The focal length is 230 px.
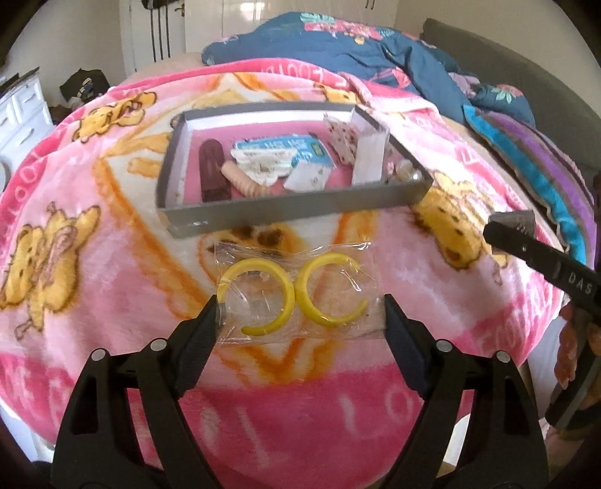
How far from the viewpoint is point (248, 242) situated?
20.2 cm

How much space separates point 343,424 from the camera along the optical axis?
4.82 inches

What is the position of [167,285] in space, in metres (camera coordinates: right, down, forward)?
(-0.109, 0.038, 0.165)

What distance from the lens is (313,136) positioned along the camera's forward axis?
0.33 m

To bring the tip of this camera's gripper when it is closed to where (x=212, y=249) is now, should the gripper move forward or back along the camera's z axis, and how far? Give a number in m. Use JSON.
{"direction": "forward", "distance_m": 0.063}

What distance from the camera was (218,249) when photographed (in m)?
0.19

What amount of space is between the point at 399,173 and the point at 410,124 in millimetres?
284

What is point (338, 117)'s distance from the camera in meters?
0.38

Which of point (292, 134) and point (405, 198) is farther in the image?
point (292, 134)

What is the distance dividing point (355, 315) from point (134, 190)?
0.28 metres

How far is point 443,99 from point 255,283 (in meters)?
0.77

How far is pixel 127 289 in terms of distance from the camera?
15.4 centimetres

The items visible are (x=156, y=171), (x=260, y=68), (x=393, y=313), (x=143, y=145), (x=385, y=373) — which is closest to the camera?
(x=393, y=313)

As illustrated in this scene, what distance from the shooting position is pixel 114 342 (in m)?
0.12

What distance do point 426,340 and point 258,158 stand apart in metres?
0.23

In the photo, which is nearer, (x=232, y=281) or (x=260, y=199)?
(x=232, y=281)

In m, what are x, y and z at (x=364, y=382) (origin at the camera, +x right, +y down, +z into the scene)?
(0.047, 0.104, 0.141)

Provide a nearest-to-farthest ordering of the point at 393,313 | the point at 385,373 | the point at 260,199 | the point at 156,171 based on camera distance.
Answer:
the point at 393,313
the point at 385,373
the point at 260,199
the point at 156,171

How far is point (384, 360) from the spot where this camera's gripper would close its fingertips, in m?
0.09

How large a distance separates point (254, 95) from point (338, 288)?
0.47 metres

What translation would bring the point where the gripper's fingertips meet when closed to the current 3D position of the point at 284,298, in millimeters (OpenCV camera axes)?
(-7, -9, -32)

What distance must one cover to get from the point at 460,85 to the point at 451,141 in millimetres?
656

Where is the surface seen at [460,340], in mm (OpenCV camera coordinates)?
(145, 92, 159)

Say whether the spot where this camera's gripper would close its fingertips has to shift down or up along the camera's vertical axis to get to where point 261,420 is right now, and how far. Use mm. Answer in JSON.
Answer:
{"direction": "down", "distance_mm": 85}

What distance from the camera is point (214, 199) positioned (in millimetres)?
219

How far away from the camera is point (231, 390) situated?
0.13 metres

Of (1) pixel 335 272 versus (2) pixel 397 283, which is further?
(2) pixel 397 283
